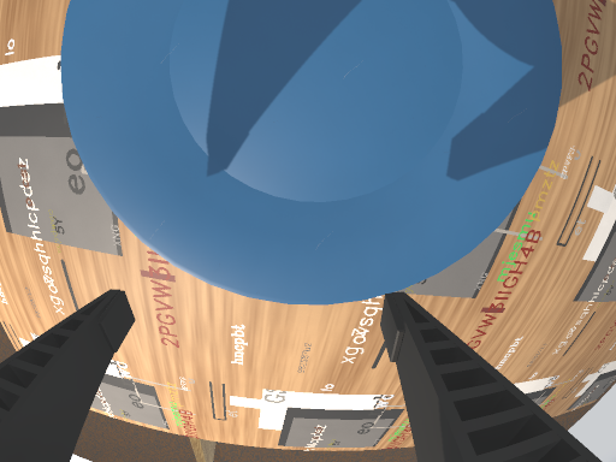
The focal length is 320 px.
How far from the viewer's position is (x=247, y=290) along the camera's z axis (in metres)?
0.152

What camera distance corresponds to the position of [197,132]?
131 millimetres

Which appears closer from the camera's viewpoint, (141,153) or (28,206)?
(141,153)

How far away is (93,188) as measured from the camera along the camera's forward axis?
14.5 cm

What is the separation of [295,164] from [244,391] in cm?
18.7

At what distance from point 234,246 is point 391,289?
0.265ft

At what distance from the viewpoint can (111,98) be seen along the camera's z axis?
0.366 ft

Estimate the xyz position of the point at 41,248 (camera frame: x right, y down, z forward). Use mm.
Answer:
(-181, 12, 162)

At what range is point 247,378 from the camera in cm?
21.9

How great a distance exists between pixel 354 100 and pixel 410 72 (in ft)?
0.094

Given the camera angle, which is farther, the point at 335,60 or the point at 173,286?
the point at 173,286

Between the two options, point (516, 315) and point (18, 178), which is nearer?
point (18, 178)

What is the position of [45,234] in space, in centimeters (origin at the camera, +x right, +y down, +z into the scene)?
(-17.1, 0.2, 15.7)

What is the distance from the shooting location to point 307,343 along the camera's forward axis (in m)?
0.201

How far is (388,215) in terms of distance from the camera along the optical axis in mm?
149

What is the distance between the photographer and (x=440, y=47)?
0.115m

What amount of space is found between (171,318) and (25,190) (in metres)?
0.129
